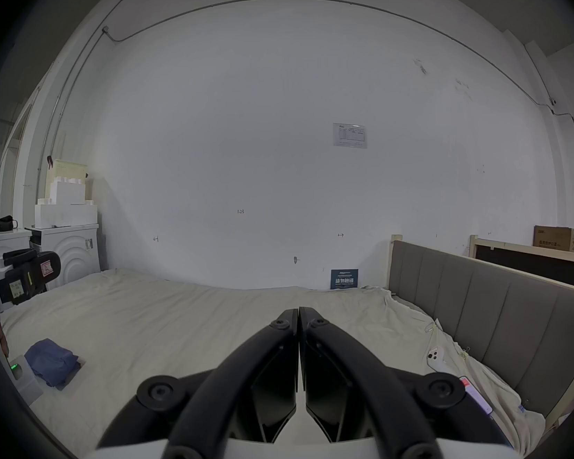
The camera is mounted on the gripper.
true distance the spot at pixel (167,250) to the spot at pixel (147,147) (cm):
77.3
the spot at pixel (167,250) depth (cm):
120.7
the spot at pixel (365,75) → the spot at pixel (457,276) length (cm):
142.6
